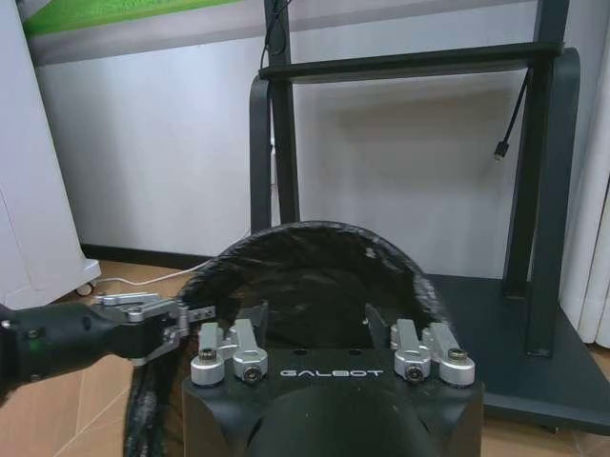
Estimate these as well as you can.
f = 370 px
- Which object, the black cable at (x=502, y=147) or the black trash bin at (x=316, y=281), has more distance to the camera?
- The black cable is farther.
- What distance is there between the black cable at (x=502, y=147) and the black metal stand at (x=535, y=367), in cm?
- Best guess: 40.6 cm.
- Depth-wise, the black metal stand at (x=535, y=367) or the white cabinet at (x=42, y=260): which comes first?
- Pretty sure it's the black metal stand.
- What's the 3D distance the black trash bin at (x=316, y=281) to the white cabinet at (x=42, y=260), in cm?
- Just about 93.4 cm.
